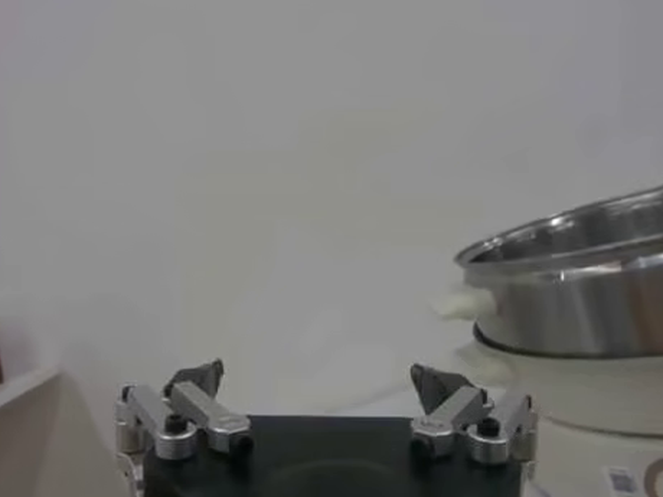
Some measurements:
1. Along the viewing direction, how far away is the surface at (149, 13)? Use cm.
75.0
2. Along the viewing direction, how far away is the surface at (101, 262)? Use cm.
76.4
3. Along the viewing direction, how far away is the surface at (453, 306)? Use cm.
41.6
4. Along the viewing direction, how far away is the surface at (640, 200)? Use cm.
52.7
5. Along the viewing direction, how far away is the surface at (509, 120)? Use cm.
74.9
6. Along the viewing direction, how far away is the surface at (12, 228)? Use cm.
76.2
